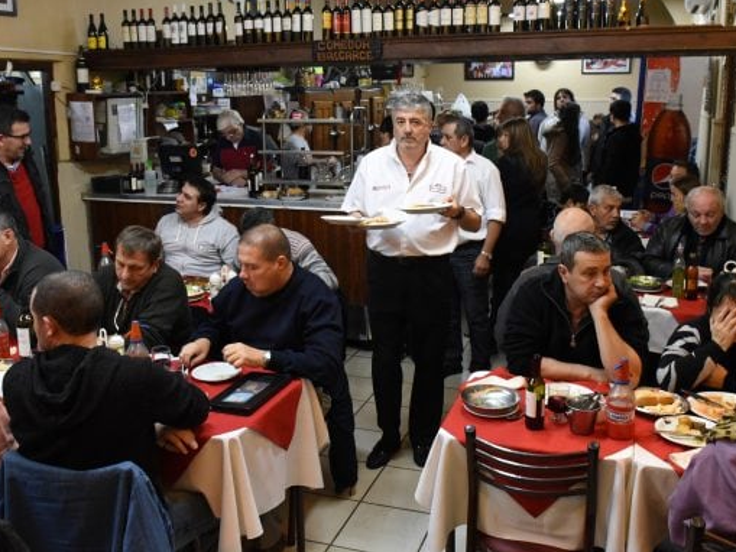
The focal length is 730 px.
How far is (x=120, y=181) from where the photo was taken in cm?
701

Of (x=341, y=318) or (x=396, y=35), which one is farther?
(x=396, y=35)

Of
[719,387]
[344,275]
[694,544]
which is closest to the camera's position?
[694,544]

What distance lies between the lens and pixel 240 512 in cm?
276

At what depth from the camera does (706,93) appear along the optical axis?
8752 millimetres

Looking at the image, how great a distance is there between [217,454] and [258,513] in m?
0.33

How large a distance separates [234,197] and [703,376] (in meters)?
4.61

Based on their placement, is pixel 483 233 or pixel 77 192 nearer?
pixel 483 233

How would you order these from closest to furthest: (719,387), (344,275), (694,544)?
1. (694,544)
2. (719,387)
3. (344,275)

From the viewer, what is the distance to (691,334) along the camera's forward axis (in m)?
3.14

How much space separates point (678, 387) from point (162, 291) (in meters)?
2.33

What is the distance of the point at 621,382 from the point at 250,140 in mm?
6185

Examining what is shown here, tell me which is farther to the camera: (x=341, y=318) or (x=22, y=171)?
(x=22, y=171)

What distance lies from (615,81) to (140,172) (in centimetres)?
1197

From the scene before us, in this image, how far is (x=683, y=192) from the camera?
5.38m

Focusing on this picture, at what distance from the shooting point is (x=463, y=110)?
13816mm

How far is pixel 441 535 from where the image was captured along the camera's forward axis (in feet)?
8.81

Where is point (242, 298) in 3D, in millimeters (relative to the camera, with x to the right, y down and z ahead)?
(-583, 101, 3415)

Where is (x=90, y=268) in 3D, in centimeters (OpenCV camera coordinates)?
(-270, -8, 719)

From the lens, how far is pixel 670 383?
2.96 m

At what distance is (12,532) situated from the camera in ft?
6.20

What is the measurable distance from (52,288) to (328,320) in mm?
1238

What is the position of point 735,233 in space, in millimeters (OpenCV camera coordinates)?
(2338, -273, 4597)
